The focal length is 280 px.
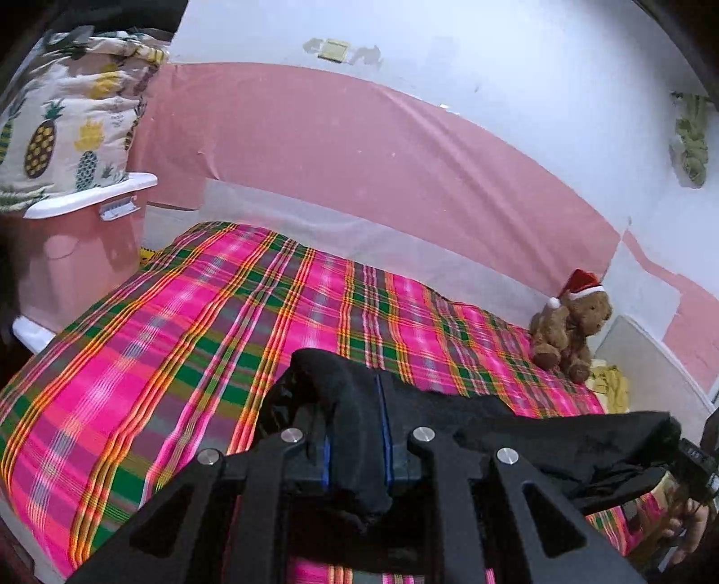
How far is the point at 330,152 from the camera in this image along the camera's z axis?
0.77m

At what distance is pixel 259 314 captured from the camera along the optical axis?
52.6 cm

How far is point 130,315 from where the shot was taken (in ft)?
1.19

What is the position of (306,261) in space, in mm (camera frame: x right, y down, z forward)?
(-142, -137, 796)

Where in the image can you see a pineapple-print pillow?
[68,135]

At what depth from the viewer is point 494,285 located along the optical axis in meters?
0.97

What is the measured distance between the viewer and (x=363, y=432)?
0.09 meters

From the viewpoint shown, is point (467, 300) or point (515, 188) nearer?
point (515, 188)

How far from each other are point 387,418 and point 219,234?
800mm

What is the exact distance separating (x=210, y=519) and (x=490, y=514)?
2.87 inches

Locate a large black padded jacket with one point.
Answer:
(562, 440)

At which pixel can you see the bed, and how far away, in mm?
[180, 315], 420 mm

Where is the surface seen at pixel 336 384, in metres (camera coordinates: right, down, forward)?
(-0.007, 0.031, 0.108)

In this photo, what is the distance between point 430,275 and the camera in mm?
960

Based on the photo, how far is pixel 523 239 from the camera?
34.44 inches

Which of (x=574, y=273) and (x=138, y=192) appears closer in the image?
(x=138, y=192)

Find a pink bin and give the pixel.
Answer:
(77,252)

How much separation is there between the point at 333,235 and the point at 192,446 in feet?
2.54

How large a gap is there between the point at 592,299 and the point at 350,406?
3.643ft

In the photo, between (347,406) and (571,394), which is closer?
(347,406)

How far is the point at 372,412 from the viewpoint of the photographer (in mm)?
95
